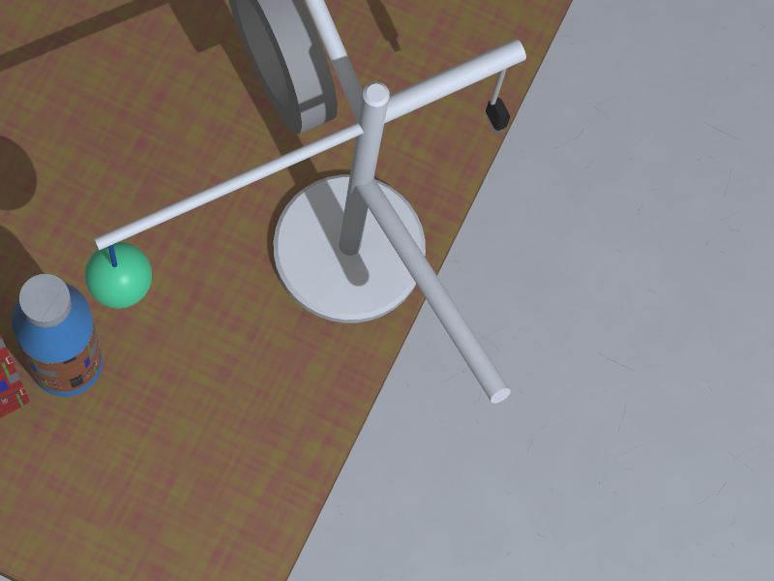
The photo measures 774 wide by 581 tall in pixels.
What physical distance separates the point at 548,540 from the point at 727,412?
0.250 m

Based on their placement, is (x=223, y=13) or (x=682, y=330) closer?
(x=223, y=13)

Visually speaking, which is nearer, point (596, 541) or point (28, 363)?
point (28, 363)

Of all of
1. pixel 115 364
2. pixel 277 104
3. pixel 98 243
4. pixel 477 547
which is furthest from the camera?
pixel 477 547

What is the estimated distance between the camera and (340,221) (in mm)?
1367

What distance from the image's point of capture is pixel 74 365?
126.5 centimetres

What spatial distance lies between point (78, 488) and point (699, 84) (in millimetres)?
1203

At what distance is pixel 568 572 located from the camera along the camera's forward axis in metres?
2.138

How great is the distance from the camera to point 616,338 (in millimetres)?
2216

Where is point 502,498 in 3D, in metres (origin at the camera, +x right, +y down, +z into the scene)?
(0.125, 0.225, 2.155)

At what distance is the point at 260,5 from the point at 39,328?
0.239 meters

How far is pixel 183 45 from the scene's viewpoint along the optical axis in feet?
4.629

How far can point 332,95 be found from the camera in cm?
119.2

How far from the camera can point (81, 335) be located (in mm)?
1231

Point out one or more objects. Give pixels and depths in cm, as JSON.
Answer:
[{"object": "plug", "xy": [497, 115], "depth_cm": 121.7}, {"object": "ball", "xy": [119, 278], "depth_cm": 115.6}]

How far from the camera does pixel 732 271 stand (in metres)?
2.248

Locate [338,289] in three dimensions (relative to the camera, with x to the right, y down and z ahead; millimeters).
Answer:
(-33, -1, 1354)

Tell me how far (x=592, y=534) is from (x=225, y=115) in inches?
35.86
